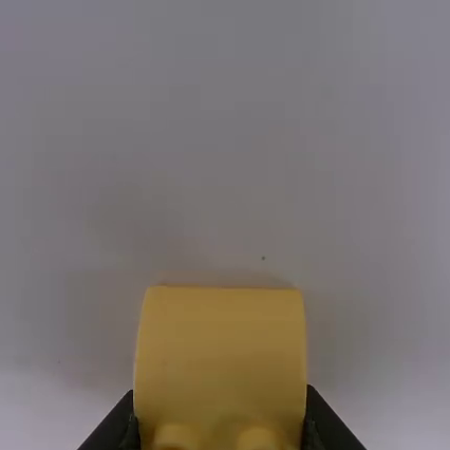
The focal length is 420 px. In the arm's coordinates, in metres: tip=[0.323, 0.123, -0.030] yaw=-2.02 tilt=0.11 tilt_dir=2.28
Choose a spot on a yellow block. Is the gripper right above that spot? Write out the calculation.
Yellow block: at (222, 349)
Where the gripper would land: (221, 410)
Error right in the picture ~ 0.001 m
Error up in the picture ~ 0.024 m
Picture right, in the arm's axes = (cos(yaw), sin(yaw)) = (cos(-2.02), sin(-2.02)) = (-0.434, -0.901)
Picture up, in the arm's axes = (-sin(yaw), cos(yaw)) = (0.901, -0.434)
Move = error right * picture right + error up * picture up = 0.001 * (-0.434, -0.901) + 0.024 * (0.901, -0.434) = (0.021, -0.011) m
New position = tip + move = (0.323, 0.123) + (0.021, -0.011) = (0.344, 0.112) m
Distance to move = sqrt(0.021**2 + (-0.011)**2) = 0.024 m
Lined up (within 0.02 m)? 0.024 >= 0.02, so no
